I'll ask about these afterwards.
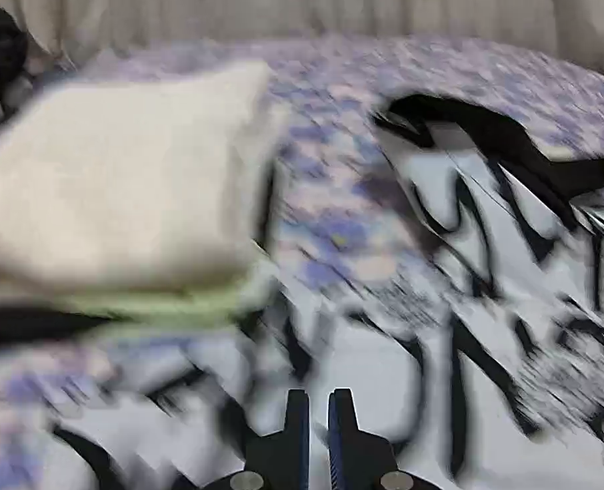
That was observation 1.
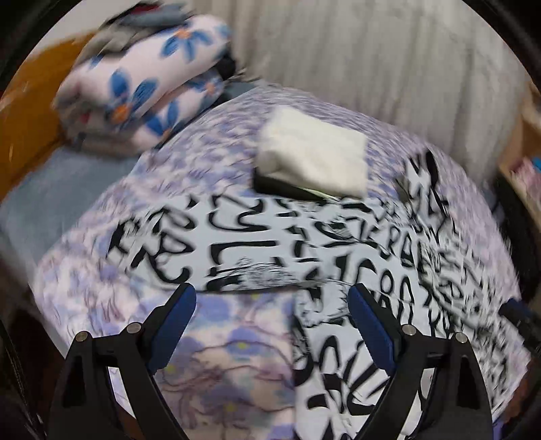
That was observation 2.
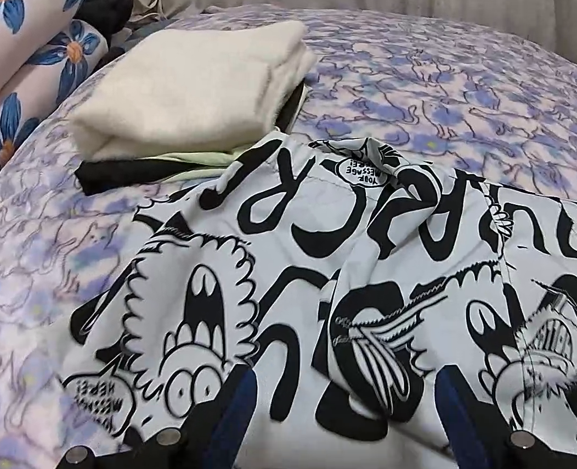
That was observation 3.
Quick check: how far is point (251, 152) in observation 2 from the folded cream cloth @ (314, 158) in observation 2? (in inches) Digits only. 7.7
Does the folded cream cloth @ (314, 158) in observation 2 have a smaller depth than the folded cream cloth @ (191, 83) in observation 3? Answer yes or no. No
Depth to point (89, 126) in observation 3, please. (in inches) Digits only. 13.5
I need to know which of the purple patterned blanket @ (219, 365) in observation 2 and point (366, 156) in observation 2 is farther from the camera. point (366, 156) in observation 2
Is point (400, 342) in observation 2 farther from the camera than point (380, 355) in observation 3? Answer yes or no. No
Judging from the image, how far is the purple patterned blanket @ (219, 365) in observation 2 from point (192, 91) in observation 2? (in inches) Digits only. 32.3
